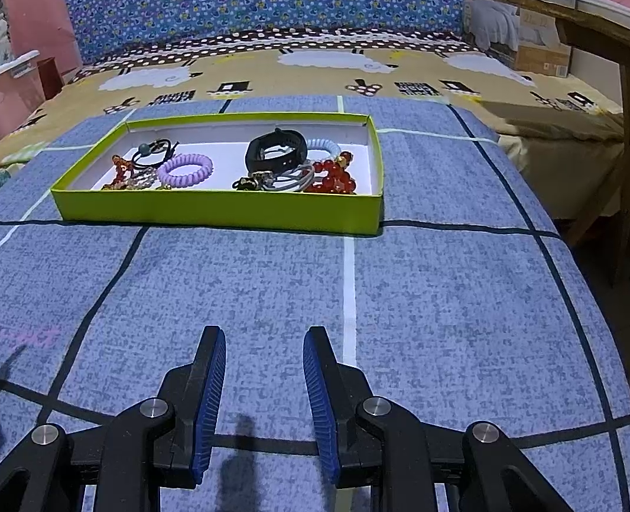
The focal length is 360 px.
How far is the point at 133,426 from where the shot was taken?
0.07 metres

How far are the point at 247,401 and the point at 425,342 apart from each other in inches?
3.88

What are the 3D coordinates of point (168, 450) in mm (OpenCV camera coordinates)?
(-30, 42, 65)

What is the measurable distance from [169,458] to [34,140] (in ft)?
2.71

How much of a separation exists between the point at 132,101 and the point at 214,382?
0.84 meters

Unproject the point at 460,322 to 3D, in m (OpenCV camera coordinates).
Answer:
(0.085, 0.038, 0.198)

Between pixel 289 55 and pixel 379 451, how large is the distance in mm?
1130

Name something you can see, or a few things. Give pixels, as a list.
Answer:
- red bead bracelet (335, 179)
- pale blue coiled tie (323, 145)

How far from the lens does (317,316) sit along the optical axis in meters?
0.20

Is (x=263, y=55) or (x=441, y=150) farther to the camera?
(x=263, y=55)

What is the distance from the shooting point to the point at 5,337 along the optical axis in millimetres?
173

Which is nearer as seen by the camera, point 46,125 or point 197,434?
point 197,434

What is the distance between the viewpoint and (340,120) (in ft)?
1.15

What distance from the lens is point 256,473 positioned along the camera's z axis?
136 mm

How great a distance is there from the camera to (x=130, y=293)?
0.691 ft

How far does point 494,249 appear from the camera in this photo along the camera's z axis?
244 millimetres

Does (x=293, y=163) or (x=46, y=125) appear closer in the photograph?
(x=293, y=163)

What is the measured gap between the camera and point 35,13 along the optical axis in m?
0.96
